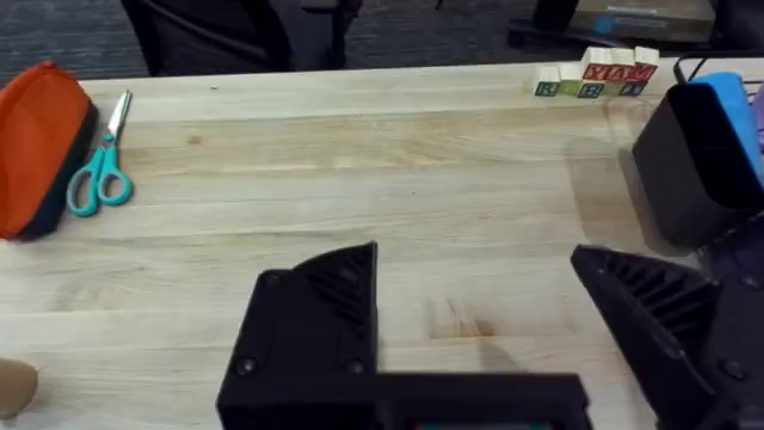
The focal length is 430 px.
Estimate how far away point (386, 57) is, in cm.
187.8
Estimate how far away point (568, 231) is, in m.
0.53
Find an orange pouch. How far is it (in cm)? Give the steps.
Location: (49, 112)
Endpoints: (48, 62), (48, 232)
Size in pixels = 232 - 62 = 170 px
Actual size: about 22.6 cm
Depth = focal length * actual size / size in pixels = 430 * 22.6 / 170 = 57.2 cm
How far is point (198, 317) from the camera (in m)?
0.49
